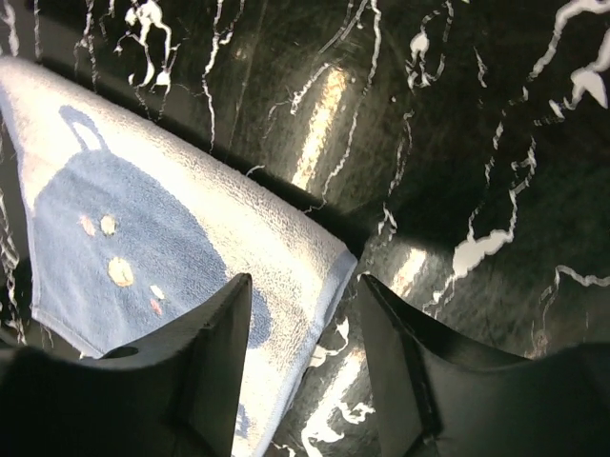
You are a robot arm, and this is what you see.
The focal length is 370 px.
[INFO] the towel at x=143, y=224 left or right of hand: Left
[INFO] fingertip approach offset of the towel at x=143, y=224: 3 in
